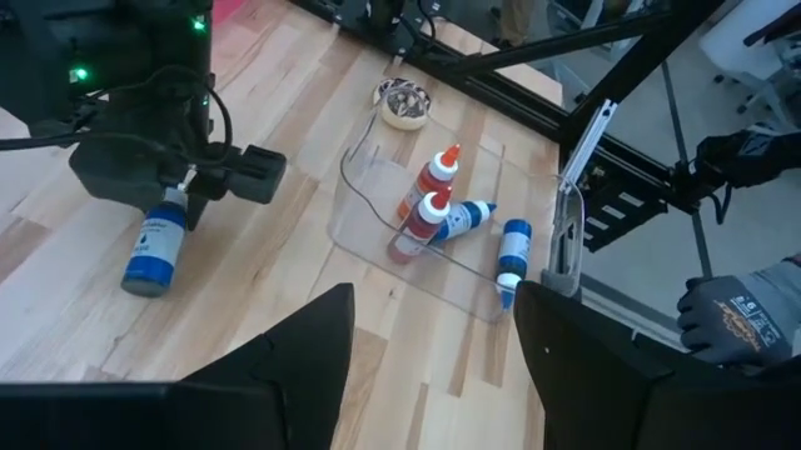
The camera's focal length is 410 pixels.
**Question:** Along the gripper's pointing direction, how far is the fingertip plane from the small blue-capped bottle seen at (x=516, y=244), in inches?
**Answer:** approximately 13.9 in

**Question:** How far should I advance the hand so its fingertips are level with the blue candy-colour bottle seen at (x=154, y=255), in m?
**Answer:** approximately 0.206 m

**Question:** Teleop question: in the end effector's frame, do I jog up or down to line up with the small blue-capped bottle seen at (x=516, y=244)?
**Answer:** down

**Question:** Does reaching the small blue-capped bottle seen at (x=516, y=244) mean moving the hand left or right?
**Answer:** right

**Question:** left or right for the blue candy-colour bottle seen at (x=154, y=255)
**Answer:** left

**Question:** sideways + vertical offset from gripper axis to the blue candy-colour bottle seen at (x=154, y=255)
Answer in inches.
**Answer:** left: 8.5 in and down: 3.1 in

